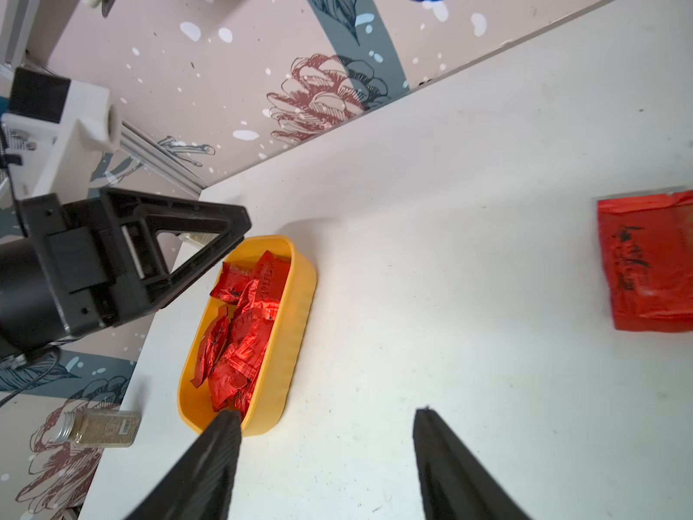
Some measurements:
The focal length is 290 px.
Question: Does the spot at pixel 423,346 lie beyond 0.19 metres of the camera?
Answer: Yes.

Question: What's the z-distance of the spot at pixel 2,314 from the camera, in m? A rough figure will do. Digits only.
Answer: 0.13

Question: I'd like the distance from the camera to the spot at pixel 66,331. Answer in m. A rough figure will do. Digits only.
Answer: 0.15

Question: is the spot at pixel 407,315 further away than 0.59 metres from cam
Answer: No.

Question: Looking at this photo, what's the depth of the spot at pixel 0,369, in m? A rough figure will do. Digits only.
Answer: 0.48

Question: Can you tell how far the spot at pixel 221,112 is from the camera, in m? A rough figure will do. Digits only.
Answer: 0.59

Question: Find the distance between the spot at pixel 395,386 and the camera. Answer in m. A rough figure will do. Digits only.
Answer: 0.30

